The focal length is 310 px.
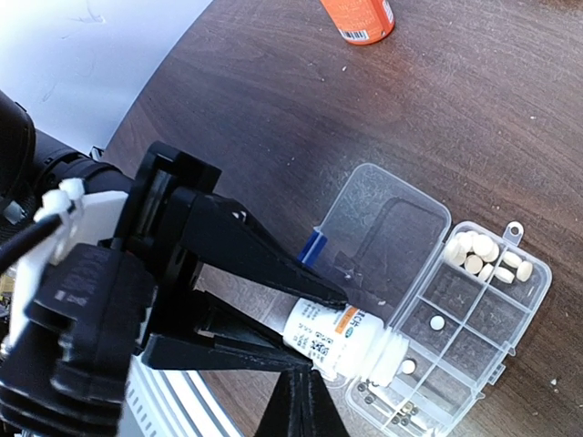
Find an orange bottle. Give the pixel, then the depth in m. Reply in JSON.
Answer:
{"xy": [360, 16], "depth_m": 0.213}

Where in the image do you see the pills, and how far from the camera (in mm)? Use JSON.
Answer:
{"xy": [475, 252], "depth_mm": 152}

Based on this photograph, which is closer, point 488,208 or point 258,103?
point 488,208

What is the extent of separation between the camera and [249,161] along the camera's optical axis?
27.4 centimetres

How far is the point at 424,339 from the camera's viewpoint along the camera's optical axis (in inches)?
6.36

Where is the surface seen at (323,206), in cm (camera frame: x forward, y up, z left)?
(22.3, 0.7, -2.0)

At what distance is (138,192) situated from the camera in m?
0.108

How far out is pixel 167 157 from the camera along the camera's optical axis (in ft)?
0.354

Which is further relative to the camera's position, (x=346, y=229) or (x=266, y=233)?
(x=346, y=229)

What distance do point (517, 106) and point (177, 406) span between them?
37.5cm

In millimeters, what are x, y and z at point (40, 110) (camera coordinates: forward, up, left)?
(400, 190, 459)

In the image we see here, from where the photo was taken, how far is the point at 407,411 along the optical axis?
0.151m

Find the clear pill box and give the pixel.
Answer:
(522, 300)

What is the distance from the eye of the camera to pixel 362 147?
220mm

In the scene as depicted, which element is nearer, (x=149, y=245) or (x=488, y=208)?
(x=149, y=245)

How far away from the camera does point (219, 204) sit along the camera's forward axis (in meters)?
0.113

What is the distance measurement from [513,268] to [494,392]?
0.241 ft

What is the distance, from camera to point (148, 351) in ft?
0.357

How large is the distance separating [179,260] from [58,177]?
0.074 meters

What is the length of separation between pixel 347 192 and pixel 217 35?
331mm
